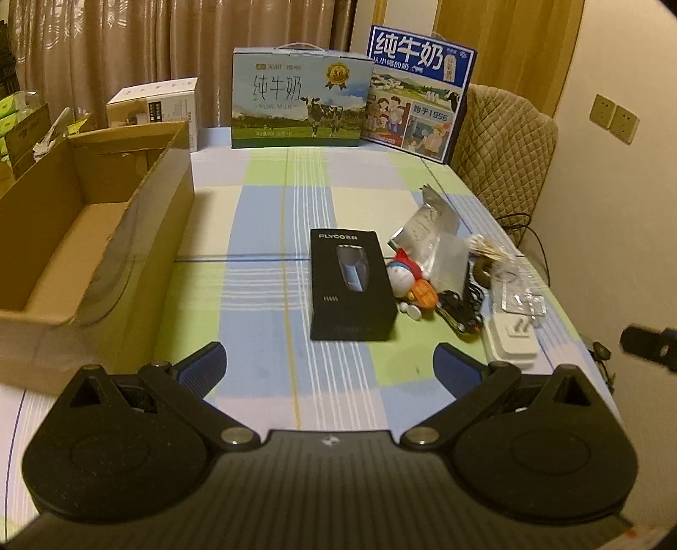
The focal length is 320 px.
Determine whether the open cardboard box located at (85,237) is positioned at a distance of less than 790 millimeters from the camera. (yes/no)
yes
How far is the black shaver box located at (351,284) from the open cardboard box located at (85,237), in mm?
381
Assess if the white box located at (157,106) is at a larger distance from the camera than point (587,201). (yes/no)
no
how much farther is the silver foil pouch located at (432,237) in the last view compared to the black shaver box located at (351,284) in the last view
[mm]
79
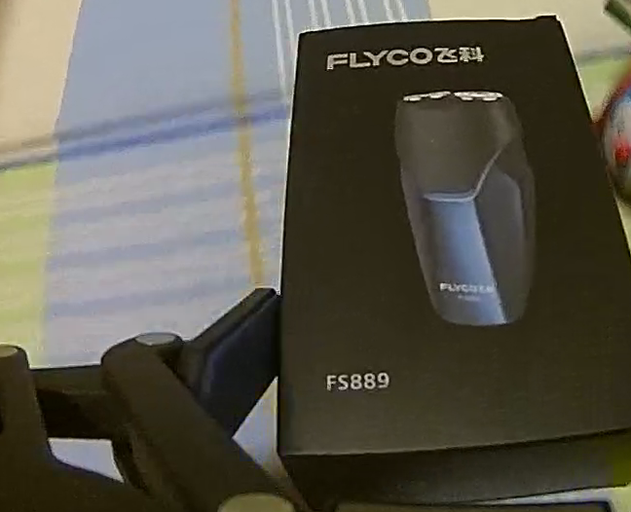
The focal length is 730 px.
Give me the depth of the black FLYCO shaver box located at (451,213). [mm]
142
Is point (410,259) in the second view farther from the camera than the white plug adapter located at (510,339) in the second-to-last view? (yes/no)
no
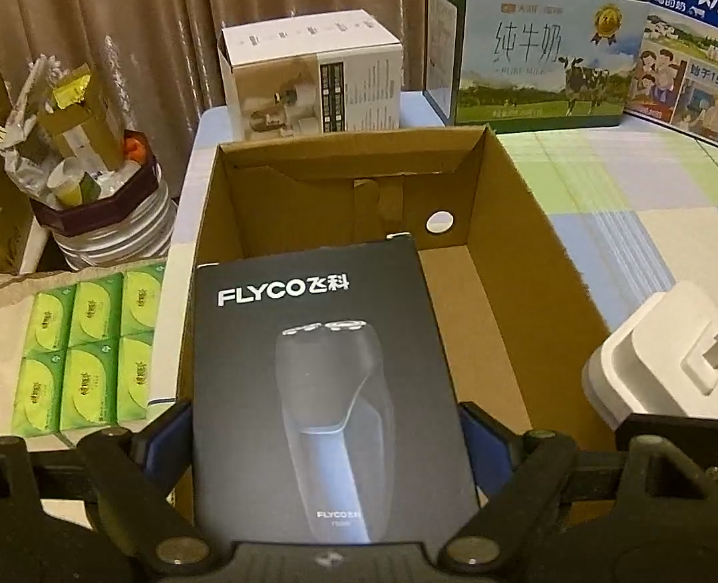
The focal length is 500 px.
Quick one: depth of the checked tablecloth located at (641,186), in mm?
527
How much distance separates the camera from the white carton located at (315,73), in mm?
470
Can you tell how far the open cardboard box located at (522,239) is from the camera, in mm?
327
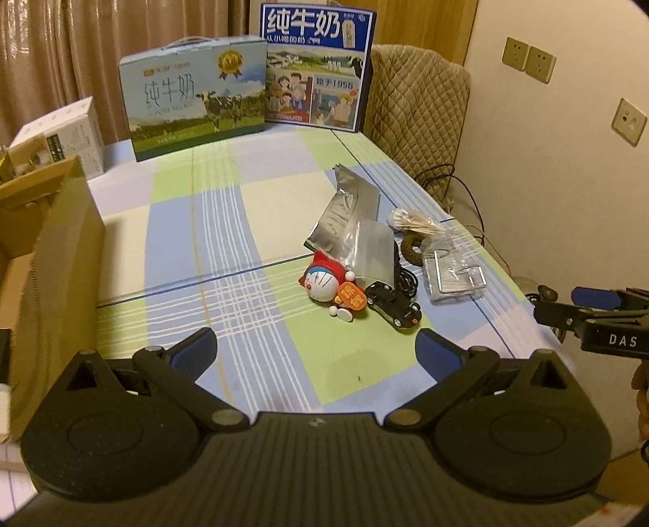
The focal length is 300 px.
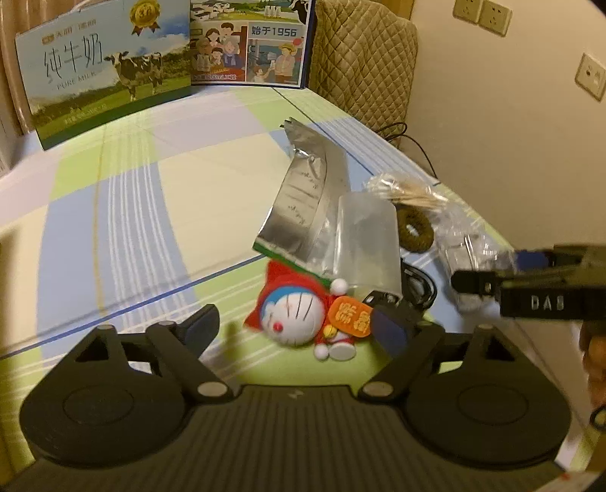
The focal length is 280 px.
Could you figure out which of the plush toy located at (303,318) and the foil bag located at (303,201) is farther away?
foil bag
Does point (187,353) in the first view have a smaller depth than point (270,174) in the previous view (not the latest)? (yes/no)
yes
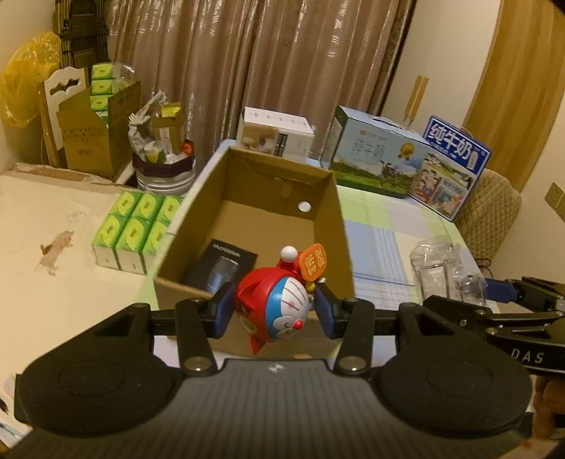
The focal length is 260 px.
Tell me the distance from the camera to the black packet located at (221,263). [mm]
370
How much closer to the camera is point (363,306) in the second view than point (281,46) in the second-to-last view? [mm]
259
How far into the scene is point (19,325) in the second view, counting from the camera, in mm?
212
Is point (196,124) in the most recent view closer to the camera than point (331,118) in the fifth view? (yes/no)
no
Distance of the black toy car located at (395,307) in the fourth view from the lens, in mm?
301
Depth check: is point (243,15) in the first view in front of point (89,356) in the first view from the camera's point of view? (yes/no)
no
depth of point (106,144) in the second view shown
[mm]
246
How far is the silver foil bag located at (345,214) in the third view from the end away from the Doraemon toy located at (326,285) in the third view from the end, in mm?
98
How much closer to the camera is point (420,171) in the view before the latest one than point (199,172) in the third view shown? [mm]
204
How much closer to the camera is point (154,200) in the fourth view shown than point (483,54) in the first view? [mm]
187
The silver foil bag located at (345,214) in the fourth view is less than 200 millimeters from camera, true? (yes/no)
no
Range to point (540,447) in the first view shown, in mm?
47
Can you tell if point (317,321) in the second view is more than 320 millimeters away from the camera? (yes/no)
no
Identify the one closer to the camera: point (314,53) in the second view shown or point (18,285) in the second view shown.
point (314,53) in the second view shown
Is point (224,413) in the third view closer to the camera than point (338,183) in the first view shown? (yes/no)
yes
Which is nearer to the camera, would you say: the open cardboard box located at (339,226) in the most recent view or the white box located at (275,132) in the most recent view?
open cardboard box
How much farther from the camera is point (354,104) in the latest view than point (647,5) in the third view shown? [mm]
934
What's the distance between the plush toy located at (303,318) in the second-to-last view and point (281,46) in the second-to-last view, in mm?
447
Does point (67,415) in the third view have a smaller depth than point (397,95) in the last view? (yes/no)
yes
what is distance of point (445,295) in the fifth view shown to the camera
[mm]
212
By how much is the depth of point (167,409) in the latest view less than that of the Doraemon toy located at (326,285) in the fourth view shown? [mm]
254
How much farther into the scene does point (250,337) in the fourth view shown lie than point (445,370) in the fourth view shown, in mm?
185
